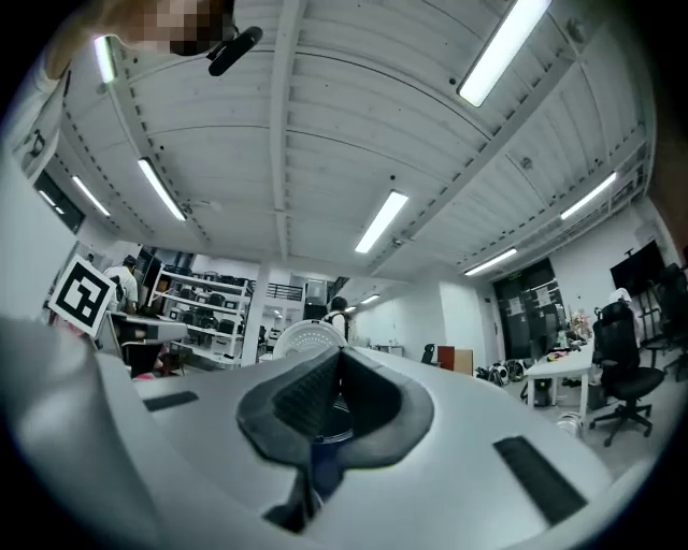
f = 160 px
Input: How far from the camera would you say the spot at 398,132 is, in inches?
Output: around 49.7 in
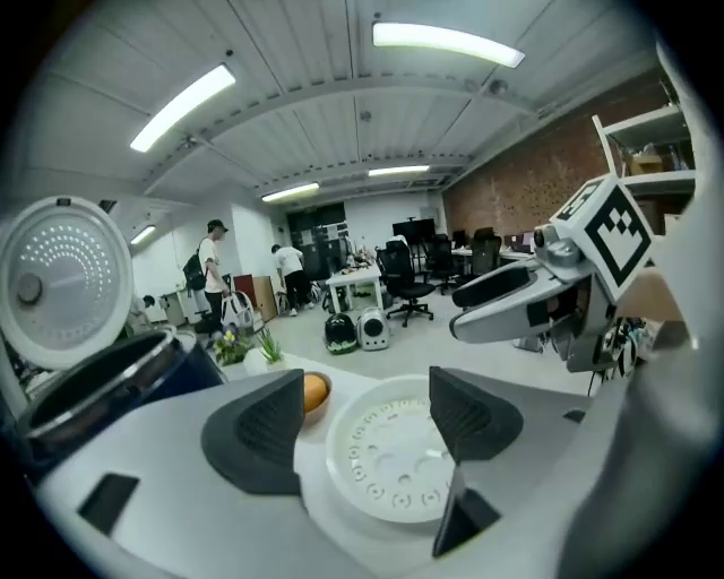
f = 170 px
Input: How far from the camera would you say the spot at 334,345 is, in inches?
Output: around 66.3 in
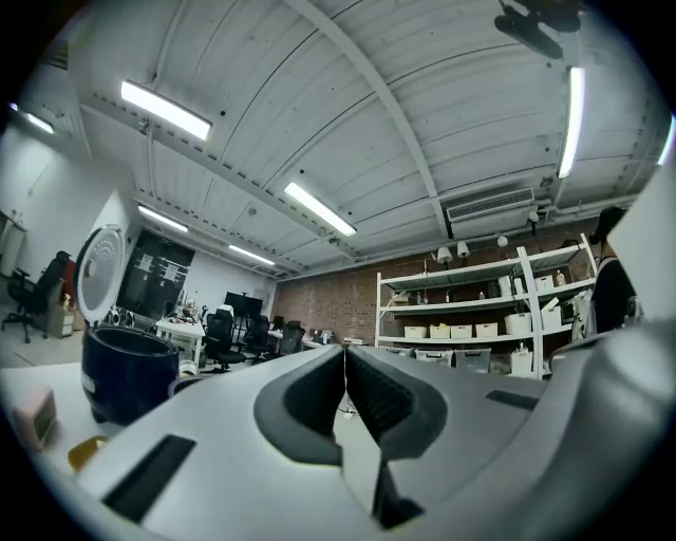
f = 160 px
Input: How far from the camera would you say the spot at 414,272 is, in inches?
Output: around 111.4 in
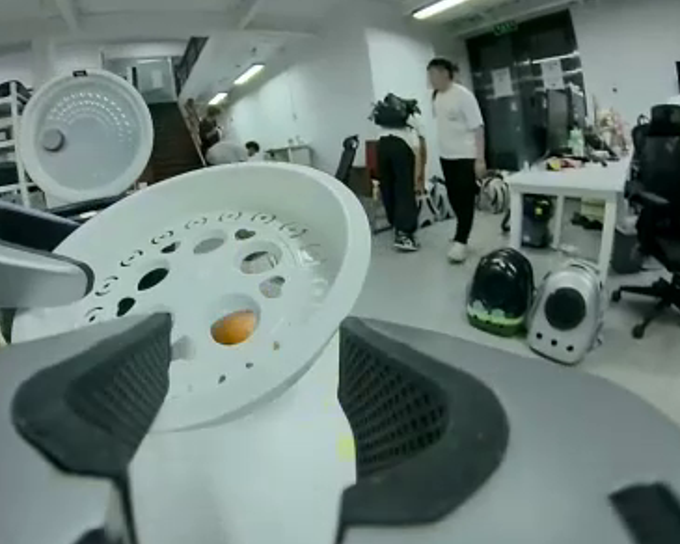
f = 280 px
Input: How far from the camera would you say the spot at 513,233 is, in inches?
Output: around 62.4 in
